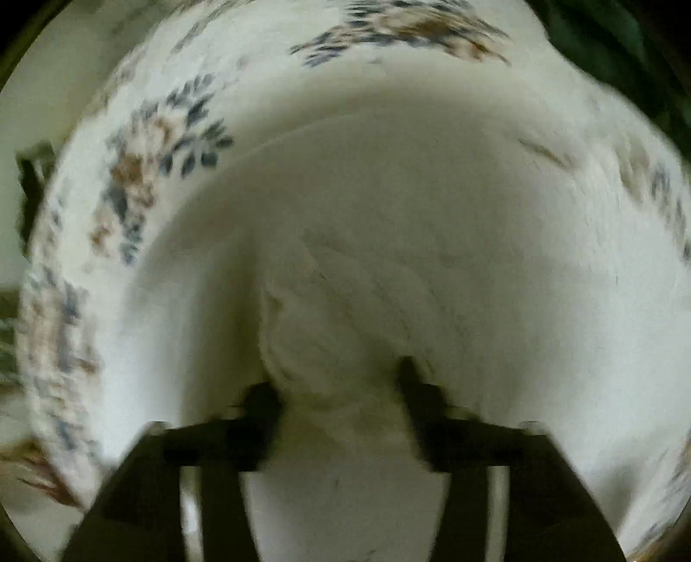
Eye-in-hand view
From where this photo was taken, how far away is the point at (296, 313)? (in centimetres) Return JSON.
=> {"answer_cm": 9.5}
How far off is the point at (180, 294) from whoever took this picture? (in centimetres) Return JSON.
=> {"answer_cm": 9.3}
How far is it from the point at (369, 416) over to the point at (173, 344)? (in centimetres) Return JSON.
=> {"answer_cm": 8.5}
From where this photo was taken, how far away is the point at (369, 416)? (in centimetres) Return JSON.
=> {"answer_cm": 9.0}
